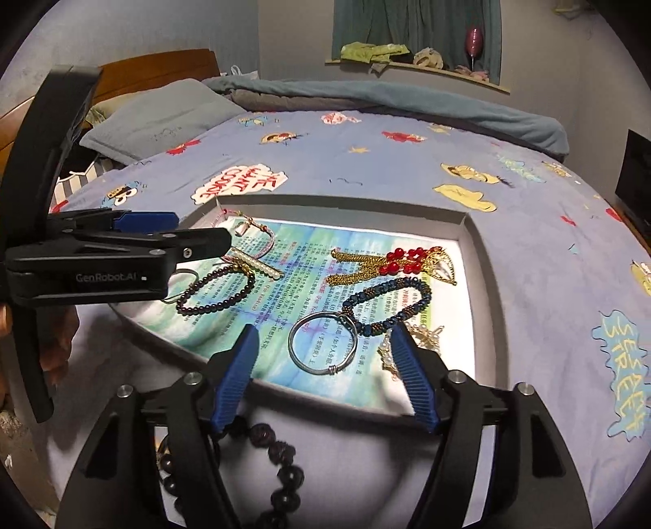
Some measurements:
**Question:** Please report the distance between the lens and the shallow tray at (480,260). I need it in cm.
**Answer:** Roughly 17 centimetres.

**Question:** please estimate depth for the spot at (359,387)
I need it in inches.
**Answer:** Roughly 5 inches.

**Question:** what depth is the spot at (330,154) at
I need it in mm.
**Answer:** Roughly 483 millimetres.

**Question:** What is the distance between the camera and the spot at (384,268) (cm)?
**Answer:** Roughly 21 centimetres.

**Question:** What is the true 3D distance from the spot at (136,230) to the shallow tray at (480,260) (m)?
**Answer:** Roughly 0.28 metres.

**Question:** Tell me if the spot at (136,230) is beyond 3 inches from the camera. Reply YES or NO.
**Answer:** YES.

